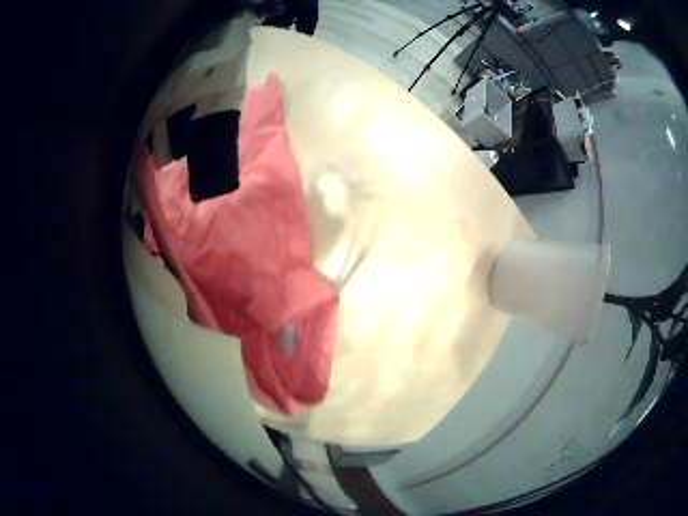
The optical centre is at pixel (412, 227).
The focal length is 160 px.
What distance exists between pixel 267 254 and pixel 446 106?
144.9cm

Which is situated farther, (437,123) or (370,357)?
(437,123)

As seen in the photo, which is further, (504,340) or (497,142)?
(497,142)

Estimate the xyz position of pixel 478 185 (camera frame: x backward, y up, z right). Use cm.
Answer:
(-28.0, 7.6, 12.1)

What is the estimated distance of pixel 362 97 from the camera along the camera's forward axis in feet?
0.614

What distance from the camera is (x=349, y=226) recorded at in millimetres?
190

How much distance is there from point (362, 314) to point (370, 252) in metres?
0.088

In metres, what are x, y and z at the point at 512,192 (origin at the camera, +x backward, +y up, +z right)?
(-1.103, 0.267, 0.768)

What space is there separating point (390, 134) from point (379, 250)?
0.162 m

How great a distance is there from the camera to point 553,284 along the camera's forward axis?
0.613 ft

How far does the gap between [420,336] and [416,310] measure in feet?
0.178

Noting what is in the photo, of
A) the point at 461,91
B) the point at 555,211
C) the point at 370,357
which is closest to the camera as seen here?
the point at 370,357

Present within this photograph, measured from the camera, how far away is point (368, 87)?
190 mm

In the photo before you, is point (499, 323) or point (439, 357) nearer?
point (439, 357)

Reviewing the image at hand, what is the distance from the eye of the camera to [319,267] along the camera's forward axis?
175 mm

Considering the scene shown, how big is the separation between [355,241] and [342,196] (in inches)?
2.28

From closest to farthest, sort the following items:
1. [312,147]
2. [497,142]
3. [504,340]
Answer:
[312,147], [504,340], [497,142]

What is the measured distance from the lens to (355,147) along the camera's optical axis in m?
0.189

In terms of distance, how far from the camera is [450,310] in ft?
0.854

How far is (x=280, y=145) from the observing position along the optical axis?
0.131 meters

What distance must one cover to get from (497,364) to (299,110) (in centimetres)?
111.4

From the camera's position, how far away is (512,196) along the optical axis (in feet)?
3.663

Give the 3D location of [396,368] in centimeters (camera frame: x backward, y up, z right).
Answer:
(-22.0, -24.4, -2.8)
